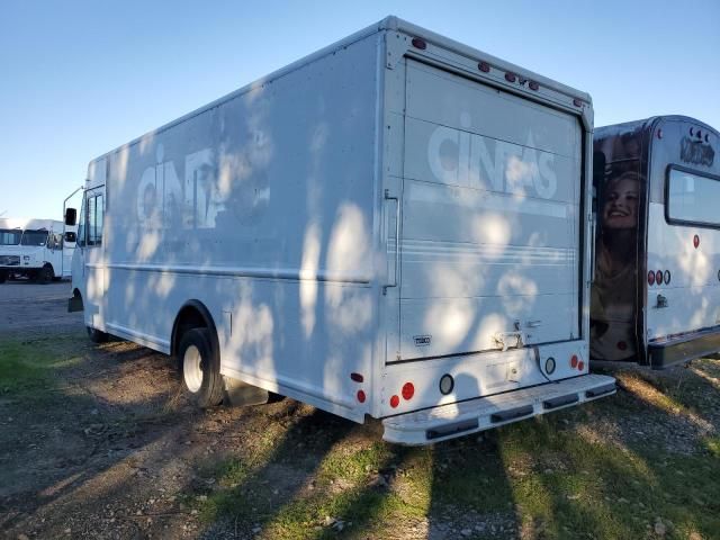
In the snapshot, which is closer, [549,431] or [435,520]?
[435,520]

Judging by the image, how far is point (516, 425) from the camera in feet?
17.7

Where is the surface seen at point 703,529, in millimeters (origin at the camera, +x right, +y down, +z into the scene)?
(2074, 1565, 3678)

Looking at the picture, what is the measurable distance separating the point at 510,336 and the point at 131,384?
4658mm

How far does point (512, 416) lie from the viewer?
168 inches

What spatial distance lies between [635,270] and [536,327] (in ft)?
4.95

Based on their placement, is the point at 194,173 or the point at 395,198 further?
the point at 194,173

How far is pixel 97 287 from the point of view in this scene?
862 centimetres

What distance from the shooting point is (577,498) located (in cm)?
407

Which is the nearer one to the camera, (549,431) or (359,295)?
(359,295)

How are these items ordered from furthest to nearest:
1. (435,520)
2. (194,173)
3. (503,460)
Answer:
(194,173)
(503,460)
(435,520)

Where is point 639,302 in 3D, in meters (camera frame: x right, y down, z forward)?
(2.66, 0.30, 5.80)

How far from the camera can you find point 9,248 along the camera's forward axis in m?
26.4

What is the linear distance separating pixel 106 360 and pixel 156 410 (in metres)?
2.87

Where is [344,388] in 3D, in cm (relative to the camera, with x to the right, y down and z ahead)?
(-10, 80, 410)

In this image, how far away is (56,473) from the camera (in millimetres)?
4492

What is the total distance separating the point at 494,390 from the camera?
4.58 m

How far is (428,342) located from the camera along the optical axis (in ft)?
13.7

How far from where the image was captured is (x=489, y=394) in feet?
14.9

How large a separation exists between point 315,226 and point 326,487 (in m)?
1.84

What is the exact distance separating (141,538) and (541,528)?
7.82 feet

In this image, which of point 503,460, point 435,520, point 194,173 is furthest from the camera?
point 194,173

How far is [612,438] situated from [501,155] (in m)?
2.66
